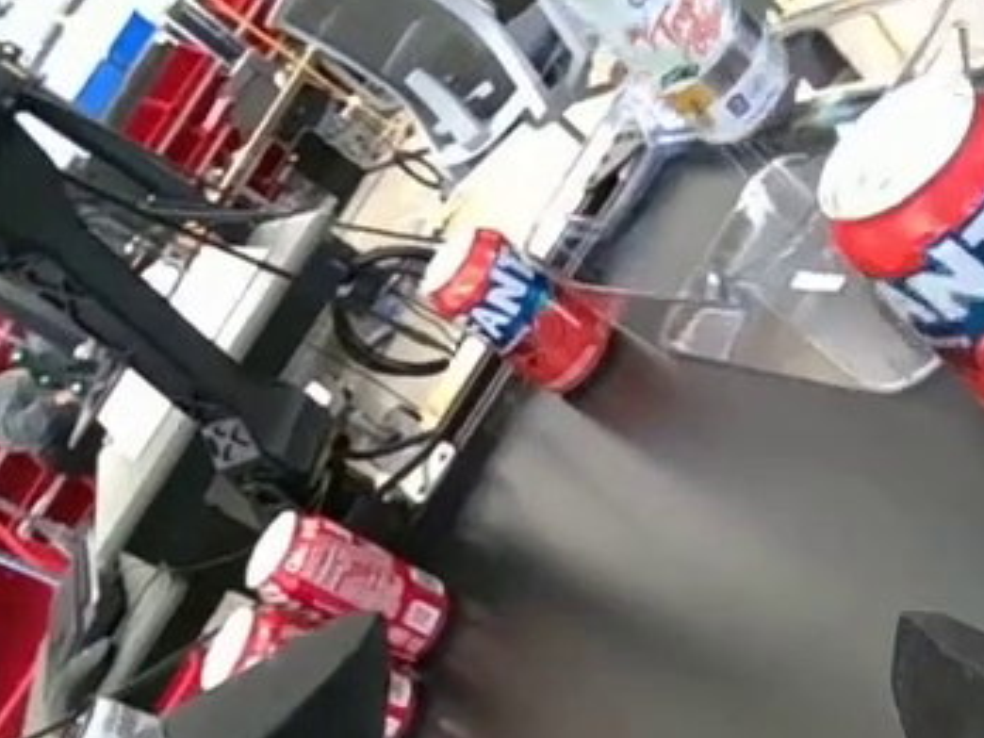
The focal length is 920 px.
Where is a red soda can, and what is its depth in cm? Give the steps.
Location: (524, 309)
Edges: (440, 250), (595, 368)
Size in pixels = √((595 − 440)² + (368 − 250)²) = 195 px
Real size ≈ 12.8 cm
Depth = focal length × real size / size in pixels = 920 × 12.8 / 195 = 60.4 cm
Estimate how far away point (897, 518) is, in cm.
37.5
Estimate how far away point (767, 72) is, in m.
0.475
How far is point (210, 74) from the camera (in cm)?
523.3
